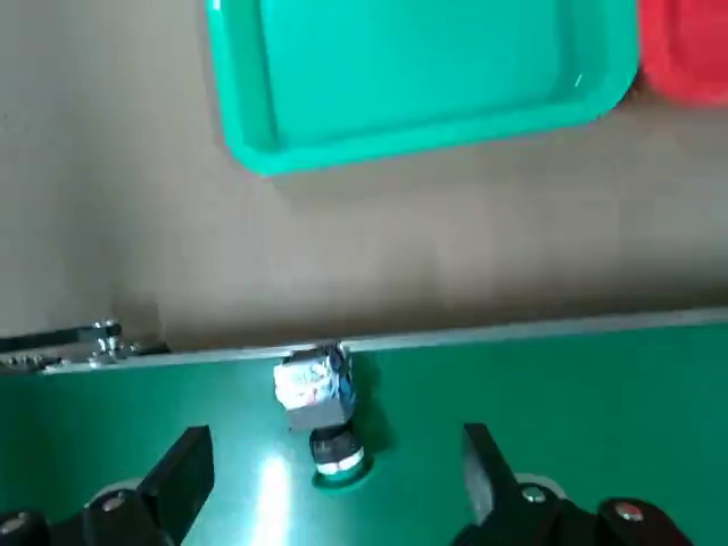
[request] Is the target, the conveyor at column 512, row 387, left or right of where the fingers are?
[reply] Right, as far as I can tell.
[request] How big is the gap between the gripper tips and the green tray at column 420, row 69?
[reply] Estimated at 25.1 centimetres.
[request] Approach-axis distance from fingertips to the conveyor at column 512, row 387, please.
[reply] The conveyor at column 512, row 387 is 8.7 centimetres ahead.
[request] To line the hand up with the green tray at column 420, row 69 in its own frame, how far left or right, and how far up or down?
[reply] Go 4.6 centimetres right and 17.9 centimetres up.
